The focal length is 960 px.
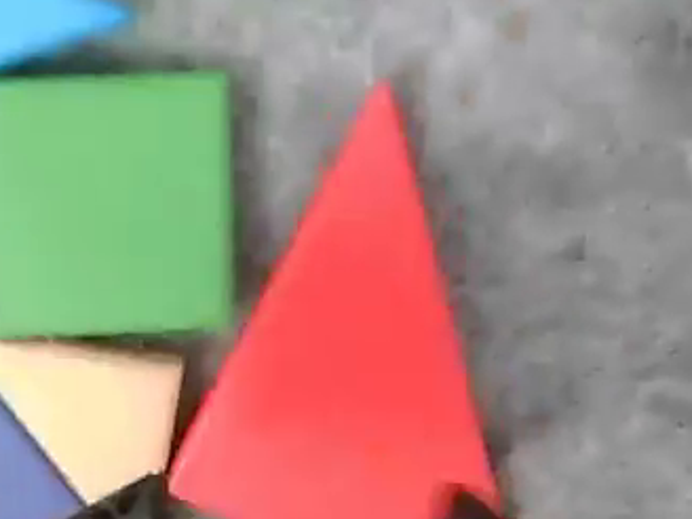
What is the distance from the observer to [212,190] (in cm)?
12.7

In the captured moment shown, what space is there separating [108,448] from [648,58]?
0.303 feet

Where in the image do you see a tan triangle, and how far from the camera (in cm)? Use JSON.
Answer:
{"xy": [83, 410], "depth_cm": 13.5}

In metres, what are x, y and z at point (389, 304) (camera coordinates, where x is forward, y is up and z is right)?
(0.133, -0.006, 0.006)

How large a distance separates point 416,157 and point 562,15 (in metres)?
0.03

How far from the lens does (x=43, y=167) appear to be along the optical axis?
12.5 centimetres

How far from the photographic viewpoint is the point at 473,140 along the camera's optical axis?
138mm

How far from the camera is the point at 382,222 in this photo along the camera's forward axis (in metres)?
0.13

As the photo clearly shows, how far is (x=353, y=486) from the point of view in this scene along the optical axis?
14.0 cm

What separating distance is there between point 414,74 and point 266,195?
0.03 m

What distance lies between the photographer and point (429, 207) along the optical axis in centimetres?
14.0

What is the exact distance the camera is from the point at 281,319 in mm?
132

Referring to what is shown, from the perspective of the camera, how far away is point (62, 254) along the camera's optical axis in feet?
0.42

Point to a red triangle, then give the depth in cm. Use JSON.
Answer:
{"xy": [344, 380], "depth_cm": 13.6}

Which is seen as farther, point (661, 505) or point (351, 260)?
point (661, 505)

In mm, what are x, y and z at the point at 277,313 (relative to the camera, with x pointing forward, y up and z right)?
(132, -7, -9)

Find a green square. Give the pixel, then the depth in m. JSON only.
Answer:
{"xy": [102, 203], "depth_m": 0.127}

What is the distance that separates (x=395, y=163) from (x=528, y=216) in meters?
0.03
